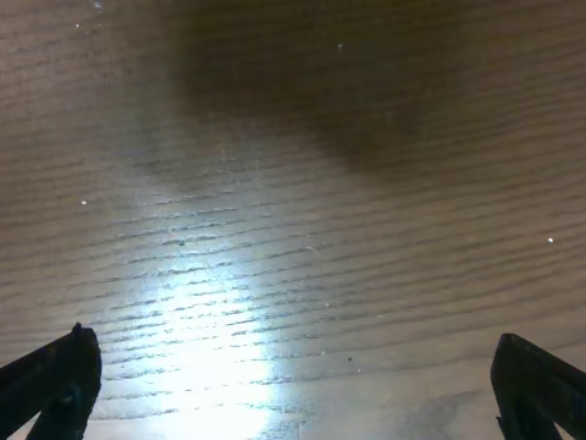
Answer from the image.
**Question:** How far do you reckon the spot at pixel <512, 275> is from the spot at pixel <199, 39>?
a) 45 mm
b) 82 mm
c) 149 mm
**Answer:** c)

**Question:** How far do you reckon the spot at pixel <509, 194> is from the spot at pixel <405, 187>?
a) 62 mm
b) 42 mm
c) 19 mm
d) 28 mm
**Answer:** b)

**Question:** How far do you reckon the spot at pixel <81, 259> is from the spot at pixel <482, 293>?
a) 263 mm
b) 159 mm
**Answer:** b)

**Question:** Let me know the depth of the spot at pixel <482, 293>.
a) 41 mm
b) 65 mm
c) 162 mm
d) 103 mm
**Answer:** c)

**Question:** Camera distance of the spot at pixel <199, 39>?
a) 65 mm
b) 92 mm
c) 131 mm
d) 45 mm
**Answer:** c)

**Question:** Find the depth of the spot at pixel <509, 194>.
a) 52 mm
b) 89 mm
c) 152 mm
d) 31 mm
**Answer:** c)

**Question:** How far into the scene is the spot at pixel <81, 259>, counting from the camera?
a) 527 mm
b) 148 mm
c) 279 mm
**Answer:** b)

